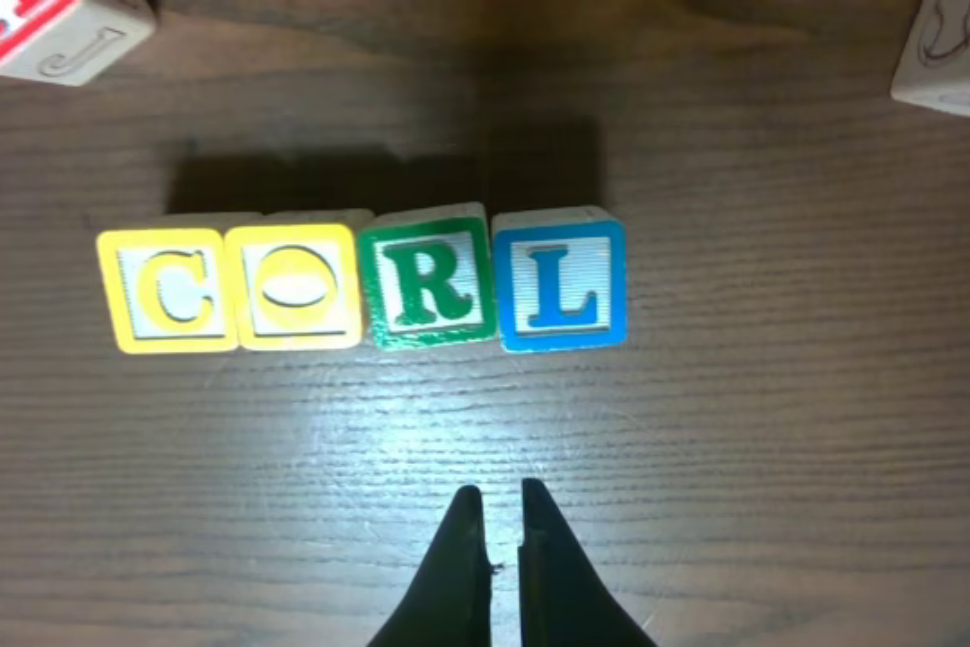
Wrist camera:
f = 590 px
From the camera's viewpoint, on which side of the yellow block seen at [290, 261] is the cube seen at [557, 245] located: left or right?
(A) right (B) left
(A) right
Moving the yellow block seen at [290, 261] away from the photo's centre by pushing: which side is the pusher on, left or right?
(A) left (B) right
(B) right
